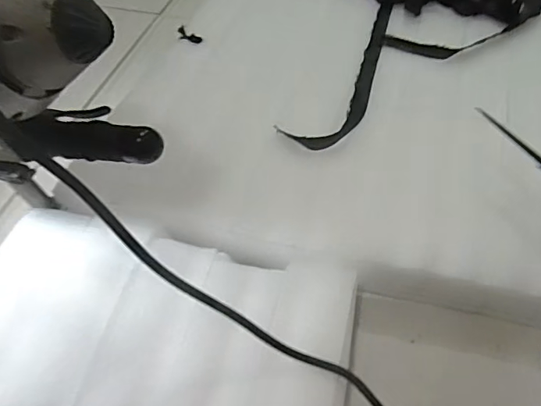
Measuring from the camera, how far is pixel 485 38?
710mm

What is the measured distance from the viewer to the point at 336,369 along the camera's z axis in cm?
47.5

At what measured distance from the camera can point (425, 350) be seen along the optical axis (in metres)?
0.56

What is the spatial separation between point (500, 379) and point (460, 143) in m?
0.30

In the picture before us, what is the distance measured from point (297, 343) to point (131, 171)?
300 millimetres

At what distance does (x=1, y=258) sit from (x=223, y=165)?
26.1 centimetres

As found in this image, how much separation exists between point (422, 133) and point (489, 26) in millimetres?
289

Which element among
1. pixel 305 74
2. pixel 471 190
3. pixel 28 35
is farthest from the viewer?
pixel 305 74

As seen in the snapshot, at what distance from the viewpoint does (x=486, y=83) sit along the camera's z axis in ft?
2.15

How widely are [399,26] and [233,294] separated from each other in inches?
21.24

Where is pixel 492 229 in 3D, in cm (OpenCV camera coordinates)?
(27.1, 3.3, 52.5)

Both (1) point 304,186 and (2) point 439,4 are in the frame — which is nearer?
(1) point 304,186

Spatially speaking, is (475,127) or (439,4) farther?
(439,4)

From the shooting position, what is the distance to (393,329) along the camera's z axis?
0.58 meters

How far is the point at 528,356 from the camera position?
534mm

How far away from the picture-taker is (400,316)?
0.59m

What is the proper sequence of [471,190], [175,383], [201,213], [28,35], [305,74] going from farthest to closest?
[305,74] → [201,213] → [471,190] → [175,383] → [28,35]

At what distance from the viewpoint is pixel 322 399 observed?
0.47 metres

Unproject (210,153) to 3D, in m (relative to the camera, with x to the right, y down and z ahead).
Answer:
(-0.076, -0.068, 0.648)

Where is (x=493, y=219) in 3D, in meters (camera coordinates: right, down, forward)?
(0.277, 0.021, 0.531)

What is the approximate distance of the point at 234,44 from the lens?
78.0cm

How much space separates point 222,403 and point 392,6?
2.249 ft

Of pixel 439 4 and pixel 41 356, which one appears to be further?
pixel 439 4
